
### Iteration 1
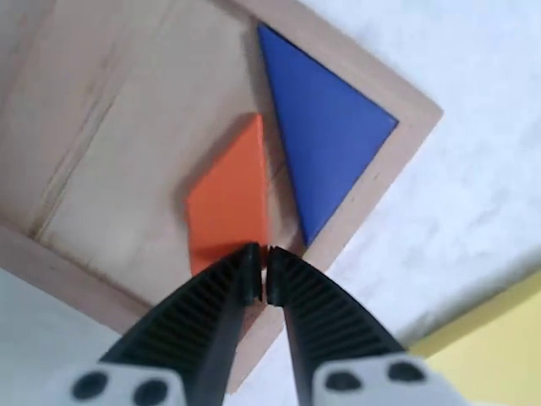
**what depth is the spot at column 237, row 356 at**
135mm or so.


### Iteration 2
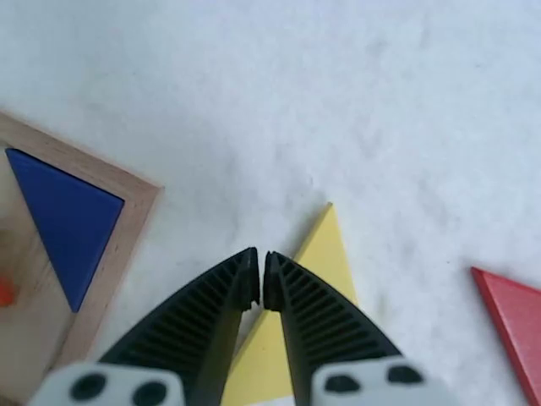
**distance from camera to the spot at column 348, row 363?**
The depth is 82mm.

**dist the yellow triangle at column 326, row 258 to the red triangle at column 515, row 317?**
Looks like 73mm.

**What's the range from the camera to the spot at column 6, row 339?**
157mm.

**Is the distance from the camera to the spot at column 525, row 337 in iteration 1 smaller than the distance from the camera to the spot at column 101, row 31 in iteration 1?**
No.

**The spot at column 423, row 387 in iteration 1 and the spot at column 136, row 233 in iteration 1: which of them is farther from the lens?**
I think the spot at column 136, row 233 in iteration 1.

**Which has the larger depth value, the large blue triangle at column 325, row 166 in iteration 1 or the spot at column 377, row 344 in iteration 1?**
The large blue triangle at column 325, row 166 in iteration 1 is farther.

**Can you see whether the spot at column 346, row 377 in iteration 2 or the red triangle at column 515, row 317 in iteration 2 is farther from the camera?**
Farther: the red triangle at column 515, row 317 in iteration 2

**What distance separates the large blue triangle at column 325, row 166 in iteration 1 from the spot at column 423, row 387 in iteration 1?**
It's about 67mm.

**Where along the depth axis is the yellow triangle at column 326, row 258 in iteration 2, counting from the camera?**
Maybe 146mm.

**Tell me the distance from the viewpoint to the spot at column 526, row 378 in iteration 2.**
The spot at column 526, row 378 in iteration 2 sits about 146mm away.

